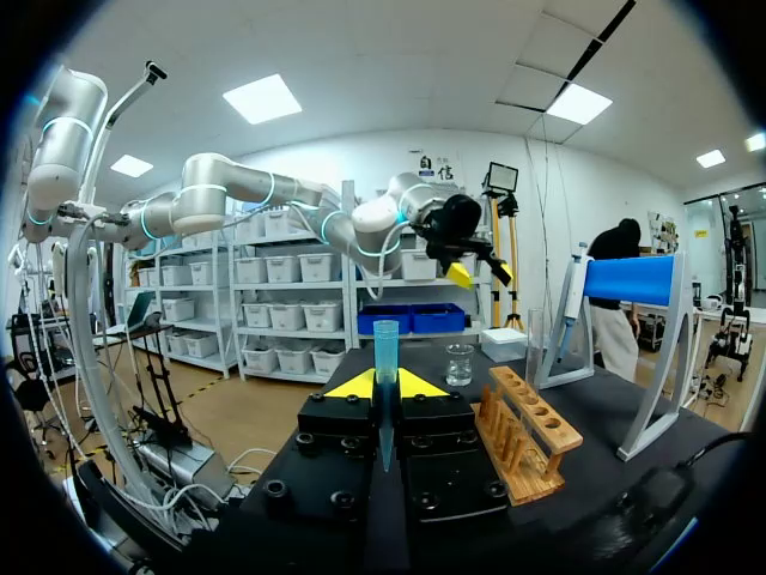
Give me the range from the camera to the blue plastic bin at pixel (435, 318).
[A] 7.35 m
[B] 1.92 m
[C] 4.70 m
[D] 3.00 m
B
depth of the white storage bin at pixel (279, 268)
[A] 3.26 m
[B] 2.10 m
B
